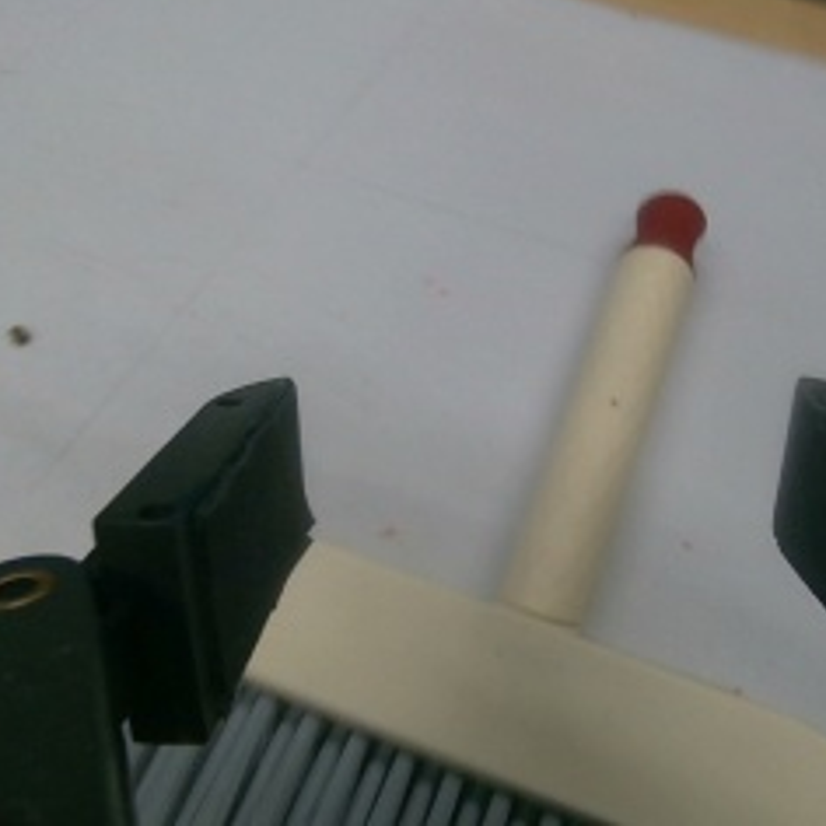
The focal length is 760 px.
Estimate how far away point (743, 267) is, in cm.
25.1
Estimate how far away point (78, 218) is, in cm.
23.6
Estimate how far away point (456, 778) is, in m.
0.152
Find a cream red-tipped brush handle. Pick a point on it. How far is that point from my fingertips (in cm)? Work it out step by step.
Where the fingertips would meet: pixel (541, 450), depth ≈ 11.2 cm
Cream red-tipped brush handle: pixel (603, 421), depth ≈ 20.8 cm
Ahead = object depth - fingertip depth = 20.8 - 11.2 = 9.6 cm
Right of the fingertips ≈ 2.4 cm
Down from the fingertips ≈ -0.2 cm
Total distance = √(ahead² + right² + down²) = √(9.6² + 2.4² + (-0.2)²) = 9.9 cm
